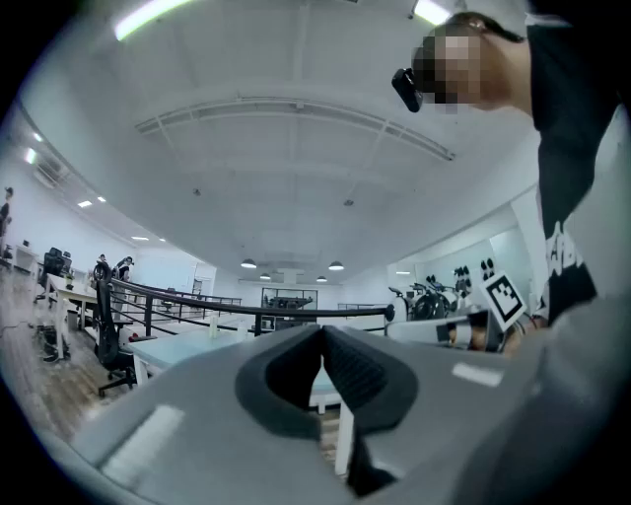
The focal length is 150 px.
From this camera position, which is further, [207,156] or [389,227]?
[389,227]

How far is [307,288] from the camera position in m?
7.757

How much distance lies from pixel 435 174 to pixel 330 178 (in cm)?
232.9

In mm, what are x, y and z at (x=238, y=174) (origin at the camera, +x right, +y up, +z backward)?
(-1779, 1734, -2843)

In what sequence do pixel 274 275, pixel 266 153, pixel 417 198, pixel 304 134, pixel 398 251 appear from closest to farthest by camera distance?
pixel 304 134, pixel 266 153, pixel 417 198, pixel 398 251, pixel 274 275

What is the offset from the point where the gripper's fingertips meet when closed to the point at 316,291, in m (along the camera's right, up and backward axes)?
(-0.081, -2.038, -7.610)

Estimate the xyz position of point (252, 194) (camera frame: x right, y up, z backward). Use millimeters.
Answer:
(-1692, 1485, -3524)

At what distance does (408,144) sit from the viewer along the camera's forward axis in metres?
1.909

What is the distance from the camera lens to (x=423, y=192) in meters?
2.903

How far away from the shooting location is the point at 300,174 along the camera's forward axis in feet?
9.594

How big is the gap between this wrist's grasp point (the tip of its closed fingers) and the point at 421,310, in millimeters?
1490

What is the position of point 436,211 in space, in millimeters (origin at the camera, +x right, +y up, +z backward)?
(2538, 875, -2654)

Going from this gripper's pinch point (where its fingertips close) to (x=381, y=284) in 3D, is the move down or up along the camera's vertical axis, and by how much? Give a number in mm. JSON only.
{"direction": "down", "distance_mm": 1107}

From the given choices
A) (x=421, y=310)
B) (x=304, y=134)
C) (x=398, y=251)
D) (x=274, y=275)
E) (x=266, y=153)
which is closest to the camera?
(x=421, y=310)

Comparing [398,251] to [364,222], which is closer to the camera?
[398,251]

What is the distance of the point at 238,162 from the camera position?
2546mm

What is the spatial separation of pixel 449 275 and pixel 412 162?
3586 millimetres

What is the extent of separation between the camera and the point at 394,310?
127.0cm

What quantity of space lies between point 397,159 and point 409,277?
4.045 meters

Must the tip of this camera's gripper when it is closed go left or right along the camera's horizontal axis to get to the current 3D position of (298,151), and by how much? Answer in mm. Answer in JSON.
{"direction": "left", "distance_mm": 380}

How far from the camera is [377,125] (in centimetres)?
175.3

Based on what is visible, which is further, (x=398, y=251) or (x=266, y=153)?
(x=398, y=251)

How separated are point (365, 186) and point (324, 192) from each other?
0.983 m

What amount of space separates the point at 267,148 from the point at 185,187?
2439 millimetres

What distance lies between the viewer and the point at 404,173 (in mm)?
2739

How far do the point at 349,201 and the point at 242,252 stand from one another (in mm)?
5971

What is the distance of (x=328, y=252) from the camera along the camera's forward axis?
6749 millimetres
